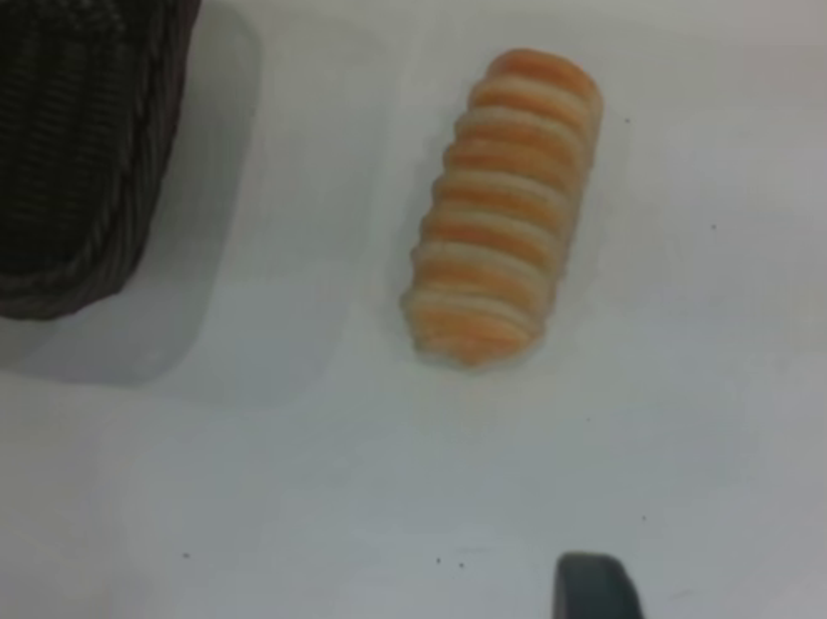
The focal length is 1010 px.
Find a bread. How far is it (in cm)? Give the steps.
Pixel: (505, 202)
Edges: (456, 365), (551, 53)
Size in the image = √((551 − 456)² + (365 − 53)²) = 326 px
Actual size ≈ 14.4 cm
Distance from the camera = focal length × actual size / size in the image = 1010 × 14.4 / 326 = 44.6 cm
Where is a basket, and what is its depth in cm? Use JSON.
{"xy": [12, 130], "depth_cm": 47.7}
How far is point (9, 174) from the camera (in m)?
0.471
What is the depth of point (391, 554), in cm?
42.8
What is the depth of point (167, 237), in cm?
47.7
